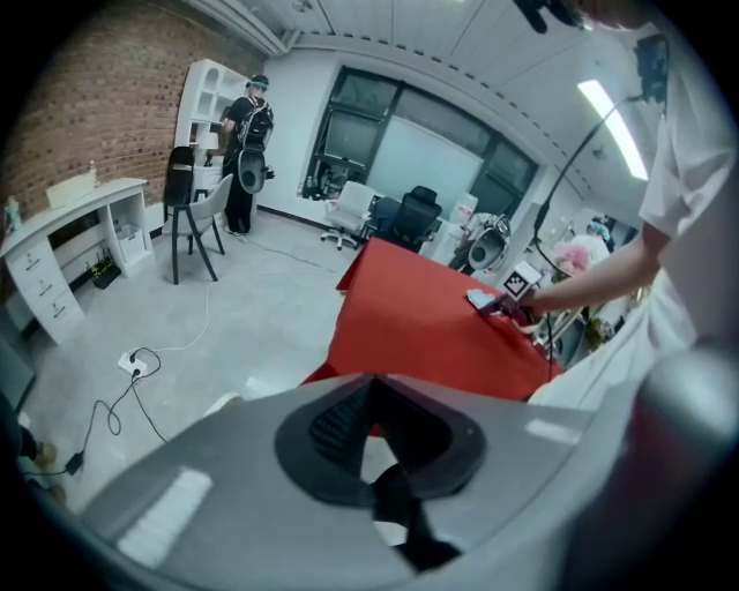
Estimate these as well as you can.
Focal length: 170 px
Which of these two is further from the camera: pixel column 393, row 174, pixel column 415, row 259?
pixel column 393, row 174
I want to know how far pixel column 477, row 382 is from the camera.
27.9 cm
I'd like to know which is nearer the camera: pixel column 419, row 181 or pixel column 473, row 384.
pixel column 473, row 384
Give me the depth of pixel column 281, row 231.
217.8 cm
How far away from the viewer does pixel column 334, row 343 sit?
25.6 cm
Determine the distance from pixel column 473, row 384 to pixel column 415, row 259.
51.1 cm
